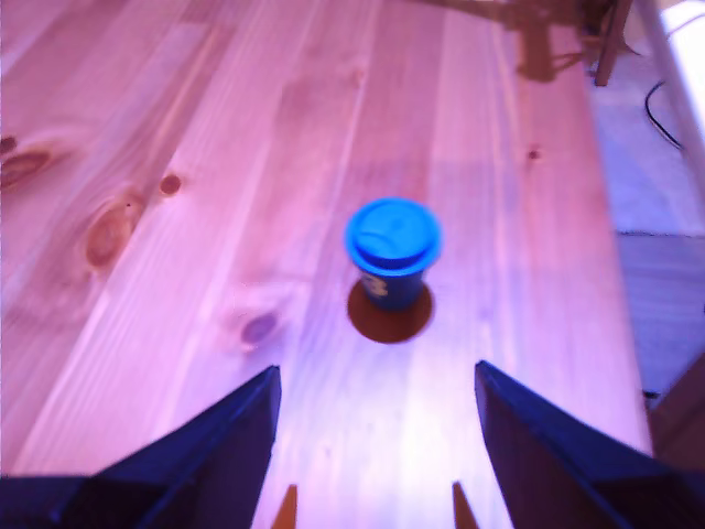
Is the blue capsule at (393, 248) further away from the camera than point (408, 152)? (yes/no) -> No.
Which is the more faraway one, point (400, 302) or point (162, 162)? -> Point (162, 162).
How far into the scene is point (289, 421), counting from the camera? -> 18.7 cm.
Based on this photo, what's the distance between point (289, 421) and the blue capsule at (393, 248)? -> 7.6 cm.
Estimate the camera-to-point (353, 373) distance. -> 19.7 cm.
